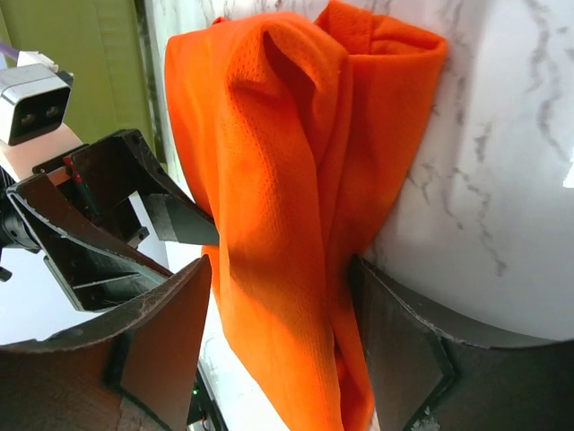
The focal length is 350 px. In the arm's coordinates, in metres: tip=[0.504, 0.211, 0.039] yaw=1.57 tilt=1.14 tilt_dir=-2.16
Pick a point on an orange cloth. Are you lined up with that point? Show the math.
Orange cloth: at (300, 116)
Going straight down, the gripper lands at: (280, 265)
Offset right in the picture ≈ 0.024 m
Offset up in the picture ≈ 0.062 m
Picture right, in the arm's axes = (cos(yaw), sin(yaw)) = (cos(1.57), sin(1.57)) = (0.001, 1.000)
Picture up, in the arm's axes = (-sin(yaw), cos(yaw)) = (-1.000, 0.001)
Move = offset right × picture right + offset up × picture up = 0.024 × (0.001, 1.000) + 0.062 × (-1.000, 0.001) = (-0.062, 0.024) m
New position = tip + move = (0.504, 0.211) + (-0.062, 0.024) = (0.442, 0.235) m
Distance to move = √((-0.062)² + 0.024²) = 0.066 m
Lined up (within 0.02 m)? 0.066 ≥ 0.02, so no
